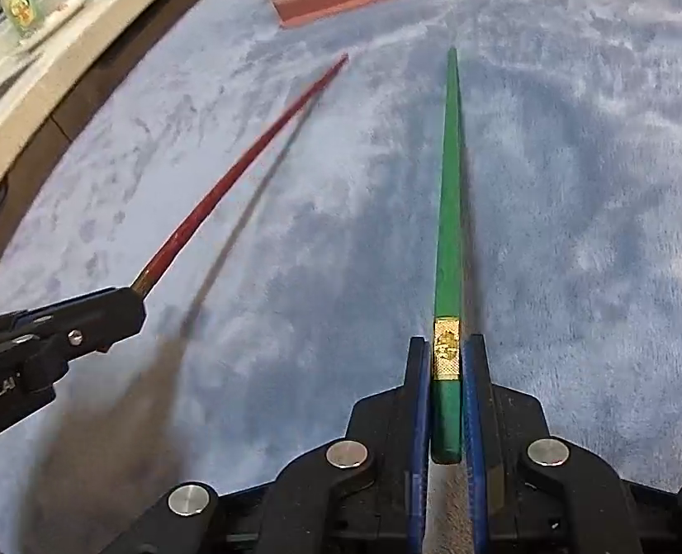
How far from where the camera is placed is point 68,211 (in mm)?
373

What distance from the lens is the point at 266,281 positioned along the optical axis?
0.726 feet

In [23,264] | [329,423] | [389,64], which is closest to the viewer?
[329,423]

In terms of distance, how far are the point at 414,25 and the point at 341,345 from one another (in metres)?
0.228

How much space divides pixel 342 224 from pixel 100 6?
2.106 feet

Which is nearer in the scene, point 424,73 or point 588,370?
point 588,370

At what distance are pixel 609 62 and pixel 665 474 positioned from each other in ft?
0.628

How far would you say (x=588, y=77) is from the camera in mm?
206

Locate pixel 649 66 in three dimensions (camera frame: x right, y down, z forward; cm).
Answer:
(14.2, -9.9, 19.3)

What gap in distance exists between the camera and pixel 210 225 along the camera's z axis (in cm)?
26.6

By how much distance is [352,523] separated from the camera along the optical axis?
0.073 meters

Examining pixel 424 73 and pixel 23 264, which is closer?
pixel 424 73

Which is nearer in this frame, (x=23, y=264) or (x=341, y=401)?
(x=341, y=401)

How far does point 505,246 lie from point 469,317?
31mm

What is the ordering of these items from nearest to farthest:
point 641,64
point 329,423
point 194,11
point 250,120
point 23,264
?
point 329,423 < point 641,64 < point 250,120 < point 23,264 < point 194,11

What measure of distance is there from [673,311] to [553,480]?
0.094 meters

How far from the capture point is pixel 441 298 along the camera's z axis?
0.432ft

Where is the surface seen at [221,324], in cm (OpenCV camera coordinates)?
(-5.3, 2.1, 21.9)

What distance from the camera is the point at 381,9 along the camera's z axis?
34.1cm

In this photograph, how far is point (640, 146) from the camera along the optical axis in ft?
0.558

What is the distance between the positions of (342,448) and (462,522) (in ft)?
0.228

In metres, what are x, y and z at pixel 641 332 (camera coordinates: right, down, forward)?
(0.089, 0.019, 0.134)

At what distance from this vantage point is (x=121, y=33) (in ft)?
1.956
